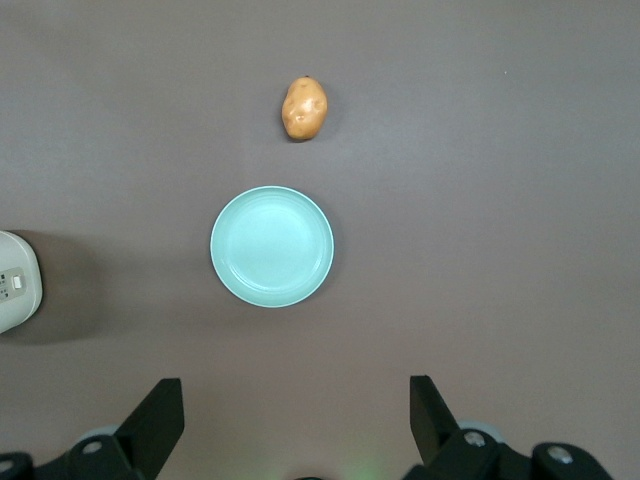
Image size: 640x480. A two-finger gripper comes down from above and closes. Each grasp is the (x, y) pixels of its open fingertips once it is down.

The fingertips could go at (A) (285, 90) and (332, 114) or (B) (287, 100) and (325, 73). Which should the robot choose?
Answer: A

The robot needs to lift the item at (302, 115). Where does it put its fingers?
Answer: [[277, 109], [333, 110]]

